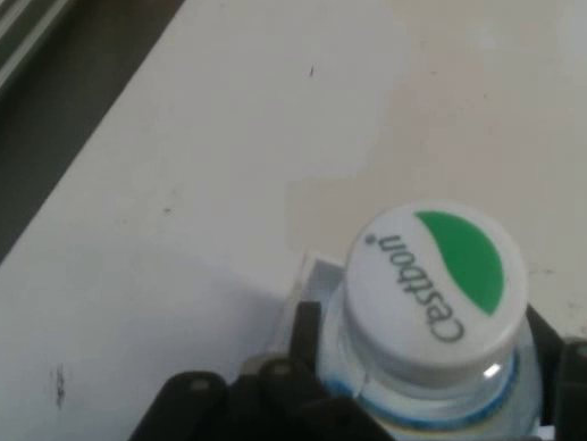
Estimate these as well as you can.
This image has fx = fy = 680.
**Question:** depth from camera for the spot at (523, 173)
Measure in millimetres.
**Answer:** 341 mm

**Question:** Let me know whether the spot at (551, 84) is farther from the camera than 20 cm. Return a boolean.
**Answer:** true

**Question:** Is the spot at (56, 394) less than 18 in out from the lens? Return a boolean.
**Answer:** true

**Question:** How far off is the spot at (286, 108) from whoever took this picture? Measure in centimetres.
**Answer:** 37.0 cm

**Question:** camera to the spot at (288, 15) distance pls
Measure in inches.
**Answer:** 15.6 in

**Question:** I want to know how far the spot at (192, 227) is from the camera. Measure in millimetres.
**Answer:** 346 mm

